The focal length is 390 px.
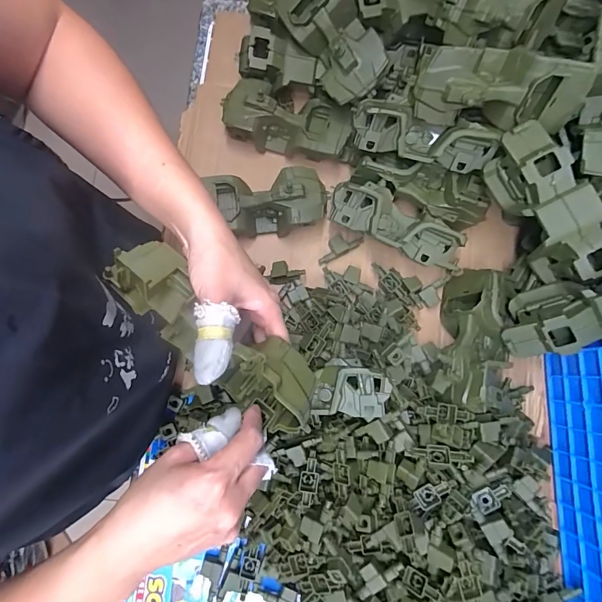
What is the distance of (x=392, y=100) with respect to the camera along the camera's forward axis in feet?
1.55

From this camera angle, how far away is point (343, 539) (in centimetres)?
44.6

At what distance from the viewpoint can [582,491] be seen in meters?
0.47

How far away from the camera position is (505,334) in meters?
0.47

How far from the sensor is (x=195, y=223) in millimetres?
275

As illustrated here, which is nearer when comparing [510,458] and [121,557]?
[121,557]

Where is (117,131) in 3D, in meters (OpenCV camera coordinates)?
(-0.137, -0.126, 0.275)

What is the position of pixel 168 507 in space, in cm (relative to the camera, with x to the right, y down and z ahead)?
(-8.0, 12.3, 22.3)

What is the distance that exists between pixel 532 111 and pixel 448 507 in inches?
17.75

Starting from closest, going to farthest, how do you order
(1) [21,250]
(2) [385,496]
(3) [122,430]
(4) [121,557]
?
(1) [21,250] < (4) [121,557] < (3) [122,430] < (2) [385,496]

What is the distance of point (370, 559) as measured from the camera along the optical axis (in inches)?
17.12

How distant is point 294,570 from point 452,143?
1.725 feet

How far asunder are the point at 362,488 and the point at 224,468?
0.28 meters

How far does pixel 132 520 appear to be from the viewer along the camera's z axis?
0.729 ft

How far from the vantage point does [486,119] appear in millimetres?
477

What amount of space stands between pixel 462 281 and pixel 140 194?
1.342ft

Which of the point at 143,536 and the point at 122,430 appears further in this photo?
the point at 122,430

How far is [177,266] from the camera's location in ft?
0.92

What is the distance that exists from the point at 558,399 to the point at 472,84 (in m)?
0.39

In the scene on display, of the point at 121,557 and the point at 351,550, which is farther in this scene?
the point at 351,550

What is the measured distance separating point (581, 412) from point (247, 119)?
545 millimetres

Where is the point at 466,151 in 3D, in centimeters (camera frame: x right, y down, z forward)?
(19.4, -17.9, 47.9)

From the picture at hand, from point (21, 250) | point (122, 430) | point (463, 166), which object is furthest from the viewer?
point (463, 166)
